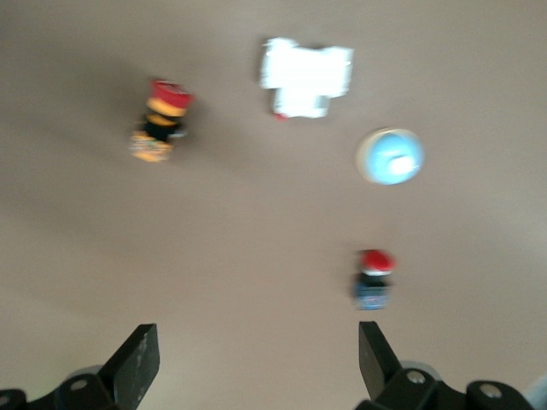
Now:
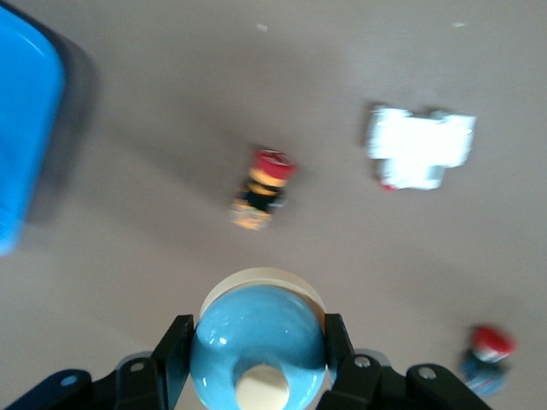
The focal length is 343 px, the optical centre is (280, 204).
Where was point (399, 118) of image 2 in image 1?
[287, 48]
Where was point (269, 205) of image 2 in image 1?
[170, 136]
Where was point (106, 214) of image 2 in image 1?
out of view
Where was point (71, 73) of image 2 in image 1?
out of view
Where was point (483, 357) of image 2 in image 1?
[371, 275]
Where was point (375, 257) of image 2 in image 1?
[276, 190]
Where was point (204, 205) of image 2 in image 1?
[102, 143]
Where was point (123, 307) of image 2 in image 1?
[16, 261]
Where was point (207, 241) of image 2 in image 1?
[108, 181]
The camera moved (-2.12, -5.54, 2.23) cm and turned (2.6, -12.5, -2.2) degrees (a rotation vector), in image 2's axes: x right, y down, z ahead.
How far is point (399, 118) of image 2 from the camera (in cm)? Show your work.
Same point in image 1: (287, 48)
Lens distortion: small
Without the rotation = (287, 48) rotated by (-2.6, 12.5, 2.2) degrees = (368, 64)
Parallax in y = 64 - 118 = -54 px
Pixels from centre = 64 - 204 = -140 px
Depth = (focal length * move down - pixels from centre * move ahead) / parallax = (343 * (-5.54) - (-140) * 2.23) / (-54) = (-1900.22 - (-312.2)) / (-54) = -1588.02 / (-54) = 29.4 cm
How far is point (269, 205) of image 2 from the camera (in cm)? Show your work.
Same point in image 1: (170, 136)
Lens distortion: small
Without the rotation = (170, 136) rotated by (-2.6, 12.5, 2.2) degrees = (251, 152)
Parallax in y = 152 - 205 = -53 px
Pixels from centre = 152 - 204 = -52 px
Depth = (focal length * move down - pixels from centre * move ahead) / parallax = (343 * (-5.54) - (-52) * 2.23) / (-53) = (-1900.22 - (-115.96)) / (-53) = -1784.26 / (-53) = 33.7 cm
